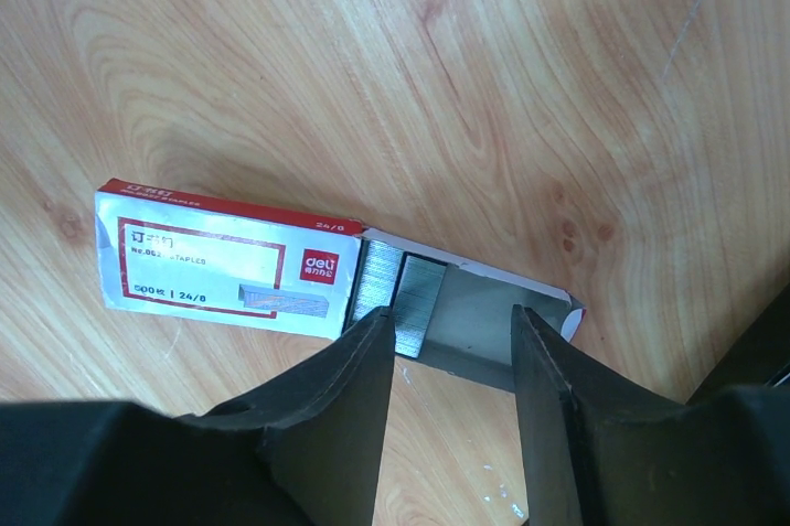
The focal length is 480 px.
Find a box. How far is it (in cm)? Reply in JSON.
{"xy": [207, 258], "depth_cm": 13.2}
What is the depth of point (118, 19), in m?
0.13
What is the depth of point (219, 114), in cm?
13.8
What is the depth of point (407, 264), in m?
0.14
